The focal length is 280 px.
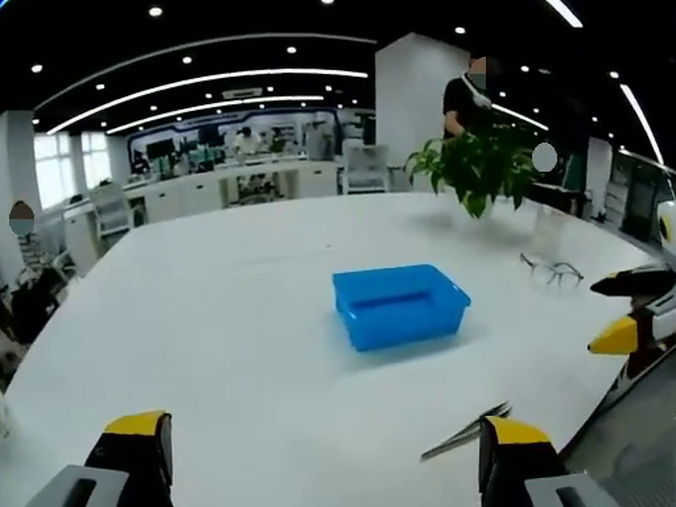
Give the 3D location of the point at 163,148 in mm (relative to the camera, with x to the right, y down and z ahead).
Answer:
(-3288, -2108, 4315)

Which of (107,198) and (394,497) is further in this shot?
(107,198)

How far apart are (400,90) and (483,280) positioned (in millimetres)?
3322

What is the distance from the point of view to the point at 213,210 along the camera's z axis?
8.204 feet

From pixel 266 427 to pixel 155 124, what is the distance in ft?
20.48

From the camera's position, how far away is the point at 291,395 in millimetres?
263

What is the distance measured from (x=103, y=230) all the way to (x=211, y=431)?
2979 mm

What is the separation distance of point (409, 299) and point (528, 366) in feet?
0.71

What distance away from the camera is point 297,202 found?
109.0 centimetres

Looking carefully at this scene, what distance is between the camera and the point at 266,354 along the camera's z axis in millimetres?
320

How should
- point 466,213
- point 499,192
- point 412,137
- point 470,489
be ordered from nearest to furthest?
point 470,489
point 499,192
point 466,213
point 412,137

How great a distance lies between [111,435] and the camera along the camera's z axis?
5.5 cm

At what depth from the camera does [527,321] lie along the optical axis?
368 millimetres

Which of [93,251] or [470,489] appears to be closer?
[470,489]

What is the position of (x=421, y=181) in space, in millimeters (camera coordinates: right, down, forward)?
(887, -775, 2811)

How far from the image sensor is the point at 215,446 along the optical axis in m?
0.20

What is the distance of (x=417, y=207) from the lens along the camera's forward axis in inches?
39.82

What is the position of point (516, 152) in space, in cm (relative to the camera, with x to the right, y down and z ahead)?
(48.9, -29.0, 61.9)

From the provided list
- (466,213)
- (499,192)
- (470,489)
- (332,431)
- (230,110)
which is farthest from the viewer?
(230,110)

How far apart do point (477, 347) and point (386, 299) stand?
0.16 m

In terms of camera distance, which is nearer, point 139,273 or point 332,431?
point 332,431

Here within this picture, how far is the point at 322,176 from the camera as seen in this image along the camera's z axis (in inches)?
108.12

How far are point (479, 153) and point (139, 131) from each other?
623.4 cm
